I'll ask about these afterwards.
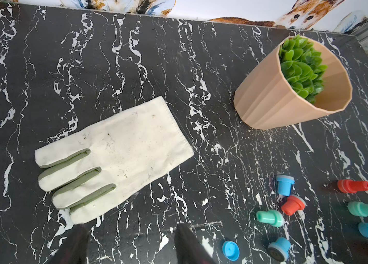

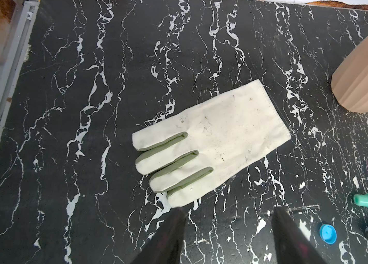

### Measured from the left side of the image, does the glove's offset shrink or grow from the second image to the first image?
Shrink

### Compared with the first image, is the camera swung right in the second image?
No

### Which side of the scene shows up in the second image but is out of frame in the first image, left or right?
Left

